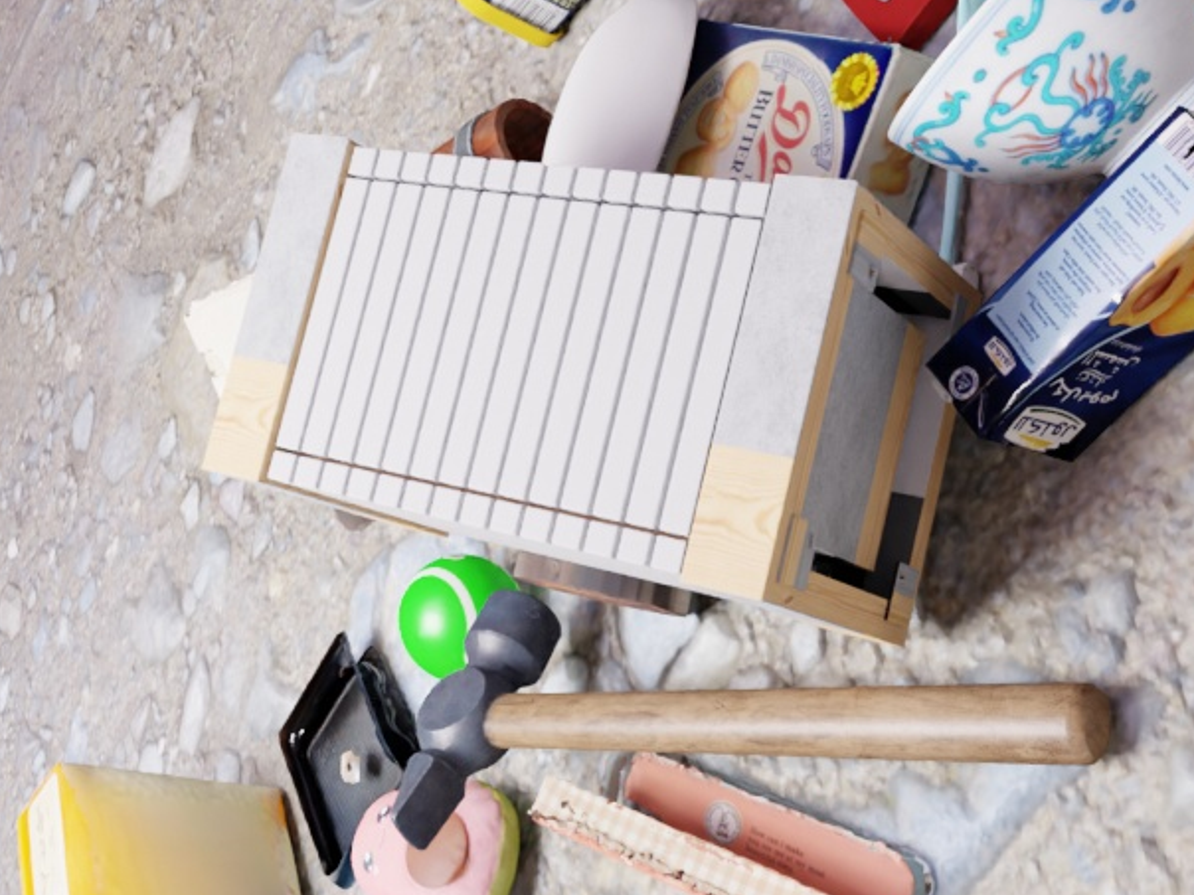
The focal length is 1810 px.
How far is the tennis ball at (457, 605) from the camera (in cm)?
91.6
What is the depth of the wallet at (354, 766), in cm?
100.1
